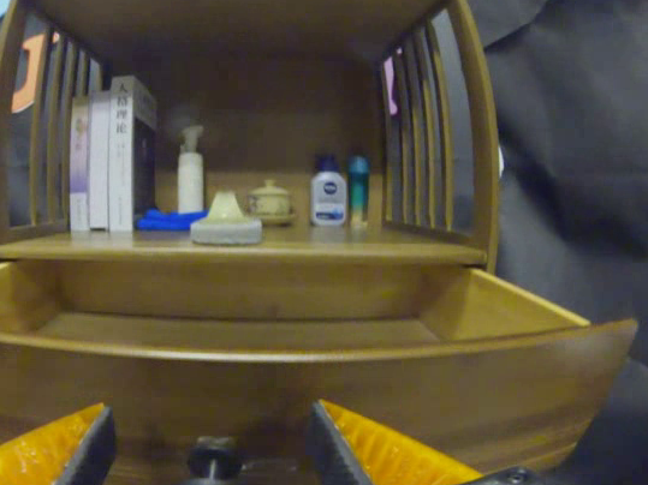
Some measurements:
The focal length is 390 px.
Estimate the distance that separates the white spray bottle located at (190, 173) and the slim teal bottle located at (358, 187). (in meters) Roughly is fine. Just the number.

0.30

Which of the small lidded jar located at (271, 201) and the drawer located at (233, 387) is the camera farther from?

small lidded jar

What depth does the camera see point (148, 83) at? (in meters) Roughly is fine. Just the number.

0.63

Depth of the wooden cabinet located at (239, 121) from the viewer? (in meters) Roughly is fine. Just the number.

0.67

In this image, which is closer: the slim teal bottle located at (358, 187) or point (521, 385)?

point (521, 385)

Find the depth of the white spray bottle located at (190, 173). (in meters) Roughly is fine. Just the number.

0.62

